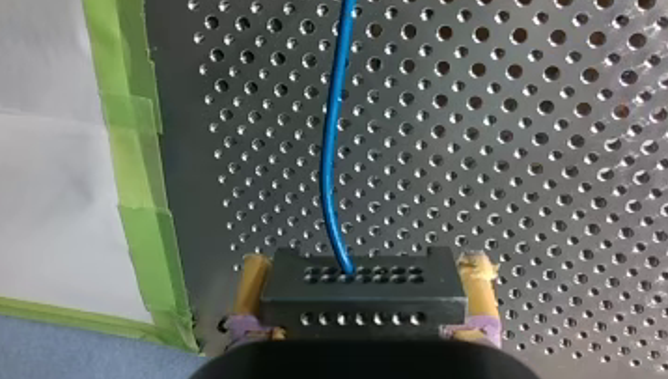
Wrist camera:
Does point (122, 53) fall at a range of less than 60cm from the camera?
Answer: yep
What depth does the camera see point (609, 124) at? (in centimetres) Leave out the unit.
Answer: 31
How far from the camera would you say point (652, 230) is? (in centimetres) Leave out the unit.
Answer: 34
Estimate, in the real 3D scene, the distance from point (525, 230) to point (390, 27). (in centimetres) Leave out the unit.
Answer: 16
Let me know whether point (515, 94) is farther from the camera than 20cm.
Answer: yep
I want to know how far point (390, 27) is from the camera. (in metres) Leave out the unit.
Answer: 0.32
